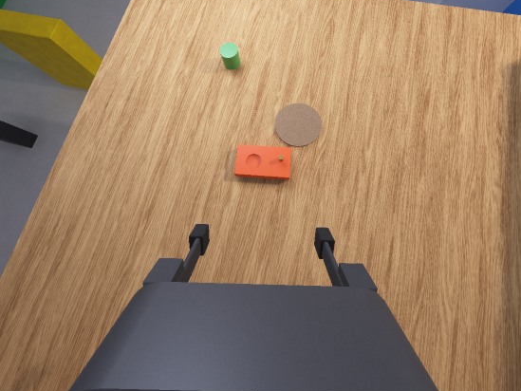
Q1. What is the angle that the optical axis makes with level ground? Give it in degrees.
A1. 80 deg

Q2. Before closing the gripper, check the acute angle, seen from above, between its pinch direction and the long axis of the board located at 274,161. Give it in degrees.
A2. 3 deg

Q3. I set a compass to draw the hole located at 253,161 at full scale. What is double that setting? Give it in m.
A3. 0.03 m

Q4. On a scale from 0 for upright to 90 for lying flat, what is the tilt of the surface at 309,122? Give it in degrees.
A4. 90 deg

